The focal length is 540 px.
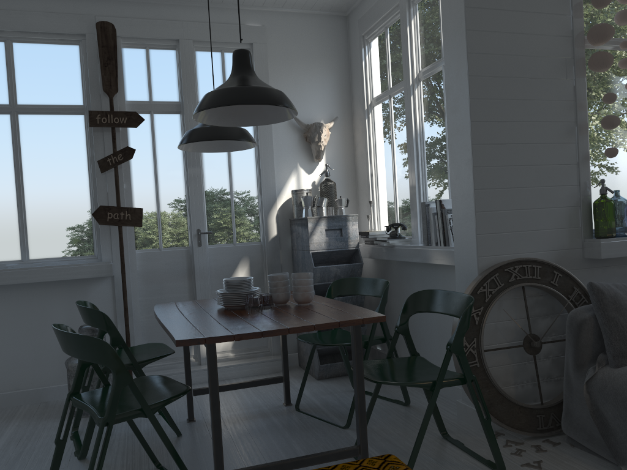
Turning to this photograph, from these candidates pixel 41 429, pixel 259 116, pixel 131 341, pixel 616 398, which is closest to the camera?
pixel 616 398

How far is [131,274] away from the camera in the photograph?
16.8 feet

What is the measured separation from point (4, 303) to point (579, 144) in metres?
4.85

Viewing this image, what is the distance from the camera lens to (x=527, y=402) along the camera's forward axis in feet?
12.2

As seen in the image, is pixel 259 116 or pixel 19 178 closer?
pixel 259 116

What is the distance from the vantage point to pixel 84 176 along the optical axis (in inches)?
199

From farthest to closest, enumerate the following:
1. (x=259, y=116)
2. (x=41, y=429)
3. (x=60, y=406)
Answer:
(x=60, y=406) → (x=41, y=429) → (x=259, y=116)

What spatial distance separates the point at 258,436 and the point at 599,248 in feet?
8.76

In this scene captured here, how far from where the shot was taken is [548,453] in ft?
10.6

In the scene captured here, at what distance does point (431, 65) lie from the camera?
14.3 feet

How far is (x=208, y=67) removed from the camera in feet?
17.7

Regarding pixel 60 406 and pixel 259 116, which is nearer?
pixel 259 116

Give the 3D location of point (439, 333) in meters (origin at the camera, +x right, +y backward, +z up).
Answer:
(1.03, -4.42, -0.72)

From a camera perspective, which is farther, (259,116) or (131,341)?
(131,341)

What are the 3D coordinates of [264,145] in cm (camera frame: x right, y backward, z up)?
(-49, -550, 101)

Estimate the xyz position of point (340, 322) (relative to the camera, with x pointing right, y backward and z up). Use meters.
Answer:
(0.14, -2.81, -0.40)

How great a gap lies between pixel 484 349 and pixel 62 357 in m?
3.69

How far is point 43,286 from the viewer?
4.89 m

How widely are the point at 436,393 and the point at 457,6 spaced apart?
250 cm

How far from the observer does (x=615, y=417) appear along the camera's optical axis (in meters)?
2.96

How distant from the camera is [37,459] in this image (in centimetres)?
359

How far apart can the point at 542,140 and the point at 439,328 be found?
1.66m

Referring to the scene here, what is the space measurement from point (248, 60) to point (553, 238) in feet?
7.77
